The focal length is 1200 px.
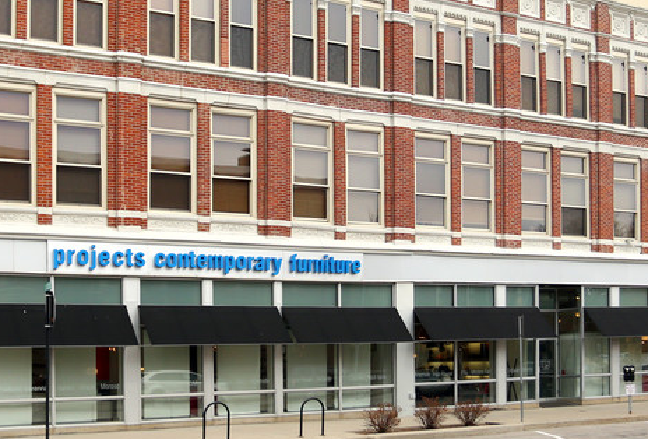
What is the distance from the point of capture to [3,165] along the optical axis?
91.2ft

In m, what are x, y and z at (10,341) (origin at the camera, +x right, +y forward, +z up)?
(-6.83, 26.46, -2.64)

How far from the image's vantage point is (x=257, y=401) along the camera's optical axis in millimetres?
31118

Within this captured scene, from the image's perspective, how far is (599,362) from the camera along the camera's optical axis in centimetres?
3921

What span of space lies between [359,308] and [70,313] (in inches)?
331

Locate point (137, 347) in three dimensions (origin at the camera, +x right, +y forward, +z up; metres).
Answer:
(-4.46, 29.03, -3.04)

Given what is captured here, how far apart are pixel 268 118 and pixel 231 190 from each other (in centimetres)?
218

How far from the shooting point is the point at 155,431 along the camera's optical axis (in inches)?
1127

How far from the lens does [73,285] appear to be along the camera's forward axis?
28235 mm

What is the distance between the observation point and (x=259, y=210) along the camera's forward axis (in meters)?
31.4

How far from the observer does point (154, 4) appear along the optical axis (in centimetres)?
2986

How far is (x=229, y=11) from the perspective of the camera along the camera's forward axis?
102 feet

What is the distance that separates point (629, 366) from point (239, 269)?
51.4 ft

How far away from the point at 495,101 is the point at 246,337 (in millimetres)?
11927

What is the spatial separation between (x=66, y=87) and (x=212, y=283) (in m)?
6.10

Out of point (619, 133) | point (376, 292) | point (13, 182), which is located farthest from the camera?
point (619, 133)

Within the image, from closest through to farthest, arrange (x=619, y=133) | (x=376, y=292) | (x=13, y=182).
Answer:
(x=13, y=182) < (x=376, y=292) < (x=619, y=133)

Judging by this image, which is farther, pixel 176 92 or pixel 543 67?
pixel 543 67

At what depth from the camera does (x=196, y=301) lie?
30027mm

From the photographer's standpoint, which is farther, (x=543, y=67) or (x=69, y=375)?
(x=543, y=67)

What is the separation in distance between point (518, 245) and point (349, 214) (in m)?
6.34

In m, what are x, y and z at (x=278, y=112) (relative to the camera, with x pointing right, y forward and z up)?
(-1.21, 31.74, 2.85)
